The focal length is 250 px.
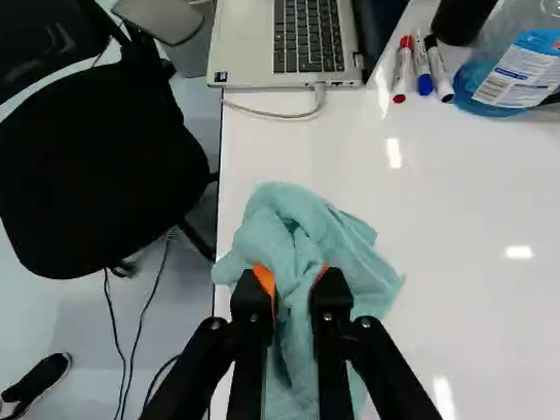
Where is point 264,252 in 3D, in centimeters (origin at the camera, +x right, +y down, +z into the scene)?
(-0.9, 2.4, 13.9)

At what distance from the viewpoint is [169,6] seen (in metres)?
0.488

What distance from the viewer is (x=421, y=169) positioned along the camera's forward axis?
0.986 feet

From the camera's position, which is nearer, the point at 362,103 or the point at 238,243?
the point at 238,243

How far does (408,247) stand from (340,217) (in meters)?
0.145

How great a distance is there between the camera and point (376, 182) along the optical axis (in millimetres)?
297

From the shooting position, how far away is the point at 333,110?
339 millimetres

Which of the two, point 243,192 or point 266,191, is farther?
point 243,192

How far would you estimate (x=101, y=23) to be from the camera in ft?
1.865

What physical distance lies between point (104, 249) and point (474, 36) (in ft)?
2.617

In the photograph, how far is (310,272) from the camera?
0.457 ft

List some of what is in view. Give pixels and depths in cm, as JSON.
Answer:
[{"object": "towel", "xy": [308, 232], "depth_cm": 15.1}, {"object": "blue spray bottle", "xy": [524, 60], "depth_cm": 25.0}, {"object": "laptop", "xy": [298, 25], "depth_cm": 38.2}]

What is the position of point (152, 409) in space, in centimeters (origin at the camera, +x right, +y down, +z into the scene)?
(-4.6, 7.2, 8.7)

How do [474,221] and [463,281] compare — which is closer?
[463,281]

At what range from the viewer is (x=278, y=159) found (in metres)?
0.313

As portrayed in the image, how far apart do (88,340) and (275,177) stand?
114.5 cm

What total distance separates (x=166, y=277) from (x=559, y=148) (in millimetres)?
1175

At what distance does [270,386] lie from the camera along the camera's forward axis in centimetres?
12.7
